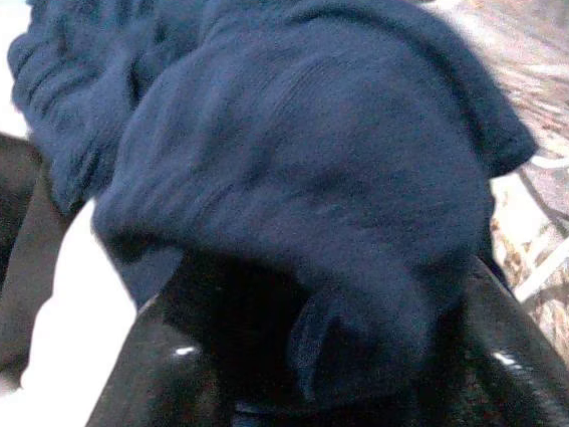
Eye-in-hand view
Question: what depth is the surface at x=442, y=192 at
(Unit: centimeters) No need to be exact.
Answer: around 6 cm

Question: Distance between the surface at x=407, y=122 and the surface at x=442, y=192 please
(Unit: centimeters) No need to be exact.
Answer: around 1 cm

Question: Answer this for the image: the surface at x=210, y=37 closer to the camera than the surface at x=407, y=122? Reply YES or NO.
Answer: NO

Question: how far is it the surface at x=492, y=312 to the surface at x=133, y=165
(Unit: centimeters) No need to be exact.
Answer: around 6 cm

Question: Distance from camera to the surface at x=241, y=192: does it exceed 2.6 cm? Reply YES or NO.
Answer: YES

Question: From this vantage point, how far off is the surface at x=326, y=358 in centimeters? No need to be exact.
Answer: around 7 cm

